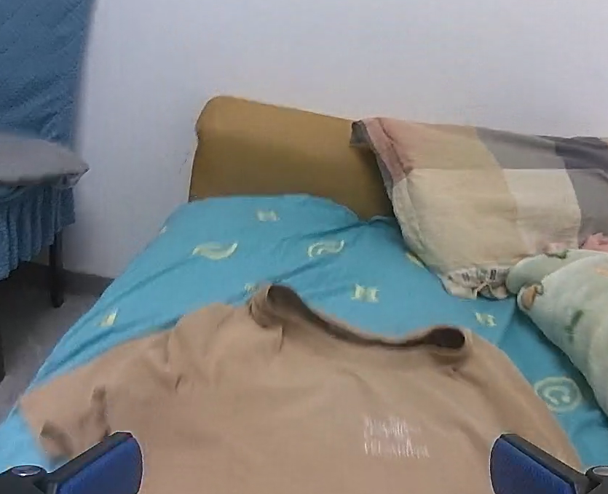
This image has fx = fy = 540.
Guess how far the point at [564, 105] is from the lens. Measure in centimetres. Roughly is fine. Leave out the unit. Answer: 114
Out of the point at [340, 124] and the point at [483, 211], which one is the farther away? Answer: point at [340, 124]
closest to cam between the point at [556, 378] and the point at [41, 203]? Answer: point at [556, 378]
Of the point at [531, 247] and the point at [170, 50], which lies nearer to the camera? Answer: point at [531, 247]
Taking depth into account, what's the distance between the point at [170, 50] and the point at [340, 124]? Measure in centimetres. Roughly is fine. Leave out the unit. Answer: 42
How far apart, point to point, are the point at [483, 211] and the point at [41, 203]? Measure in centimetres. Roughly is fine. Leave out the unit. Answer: 88
